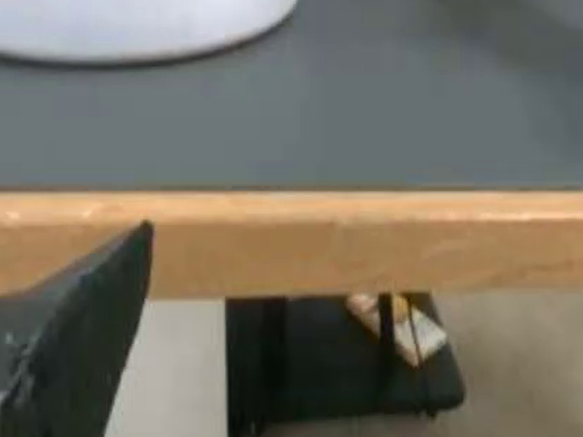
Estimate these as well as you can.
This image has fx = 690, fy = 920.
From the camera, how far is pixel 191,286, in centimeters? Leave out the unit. 25.1
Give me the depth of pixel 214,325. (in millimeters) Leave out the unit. 1053
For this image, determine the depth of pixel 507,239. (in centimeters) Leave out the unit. 25.6
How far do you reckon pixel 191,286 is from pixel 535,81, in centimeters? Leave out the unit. 18.6
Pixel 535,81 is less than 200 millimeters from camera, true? No
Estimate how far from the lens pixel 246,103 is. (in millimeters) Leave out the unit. 295
